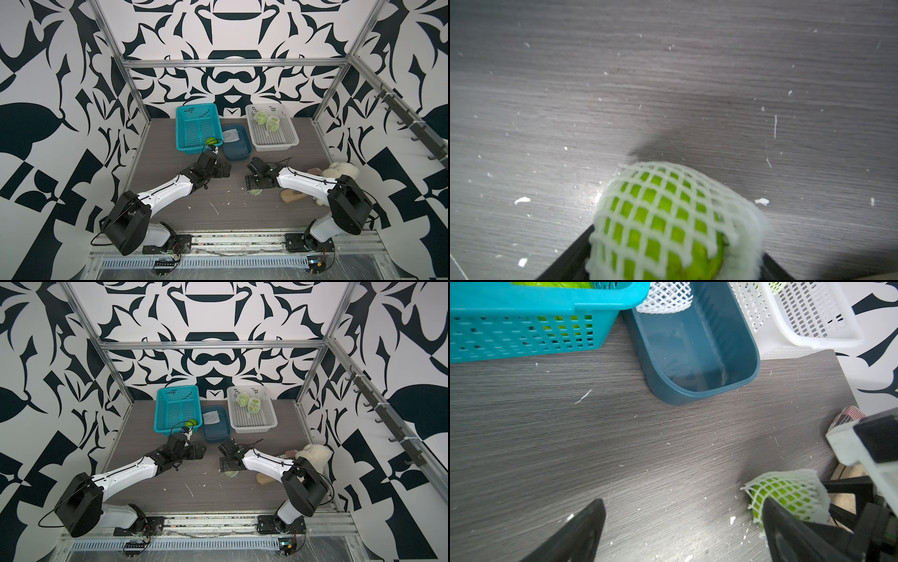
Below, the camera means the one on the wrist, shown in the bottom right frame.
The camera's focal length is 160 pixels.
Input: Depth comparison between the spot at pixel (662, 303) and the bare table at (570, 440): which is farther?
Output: The spot at pixel (662, 303)
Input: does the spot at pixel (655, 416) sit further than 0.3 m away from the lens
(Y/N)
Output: N
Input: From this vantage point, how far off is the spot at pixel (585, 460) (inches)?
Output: 7.0 in
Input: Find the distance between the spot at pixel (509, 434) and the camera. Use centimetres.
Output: 16.0 cm
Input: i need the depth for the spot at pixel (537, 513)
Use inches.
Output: 6.1 in
